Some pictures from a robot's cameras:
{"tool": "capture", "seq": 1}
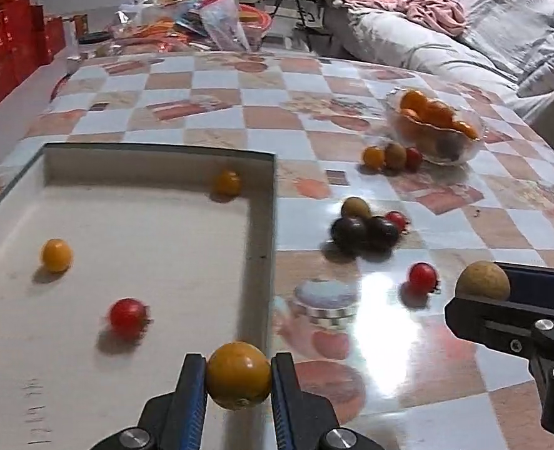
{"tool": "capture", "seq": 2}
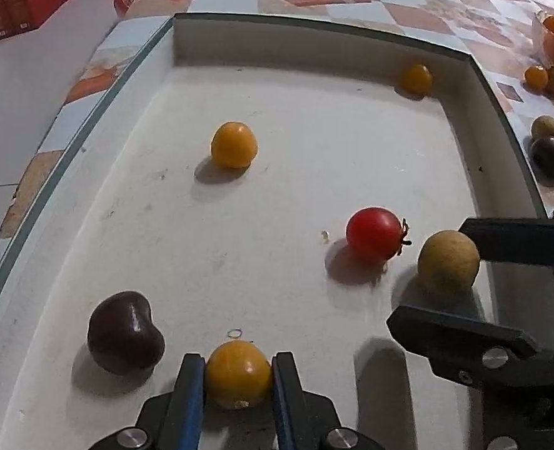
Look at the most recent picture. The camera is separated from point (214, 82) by 24 cm.
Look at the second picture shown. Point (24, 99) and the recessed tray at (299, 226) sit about 150 cm from each other.
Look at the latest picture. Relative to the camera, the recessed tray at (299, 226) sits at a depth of 17 cm.
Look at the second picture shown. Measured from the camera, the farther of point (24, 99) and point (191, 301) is point (24, 99).
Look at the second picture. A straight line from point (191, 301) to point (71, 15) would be 223 cm long.
